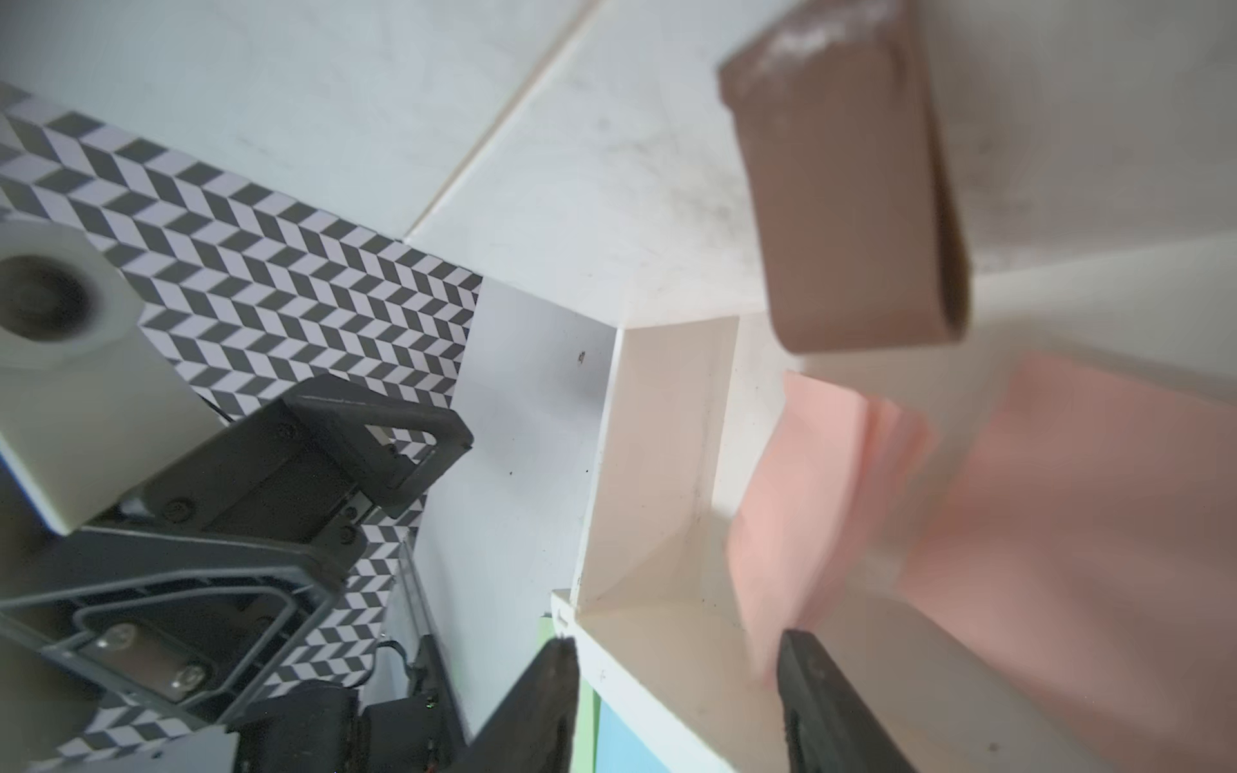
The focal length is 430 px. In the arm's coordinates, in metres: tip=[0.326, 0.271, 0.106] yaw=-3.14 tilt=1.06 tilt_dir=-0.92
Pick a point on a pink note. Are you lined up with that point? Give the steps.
Pink note: at (1071, 562)
Going straight down, the gripper lands at: (759, 629)
Offset right in the image ≈ 0.063 m
Offset up in the image ≈ 0.018 m
Image right, in the arm's axes = (cos(yaw), sin(yaw)) = (cos(-3.14), sin(-3.14)) = (-1.000, -0.002)
Image up, in the arm's axes = (-sin(yaw), cos(yaw)) = (0.002, -1.000)
Move = offset right · image right + offset up · image up = 0.063 · (-1.000, -0.002) + 0.018 · (0.002, -1.000) = (-0.063, -0.018) m
Target = tip + move = (0.326, 0.271) + (-0.063, -0.018) = (0.263, 0.253) m
Length of the move = √((-0.063)² + (-0.018)²) = 0.066 m
Lined up (within 0.02 m)? 0.066 ≥ 0.02, so no
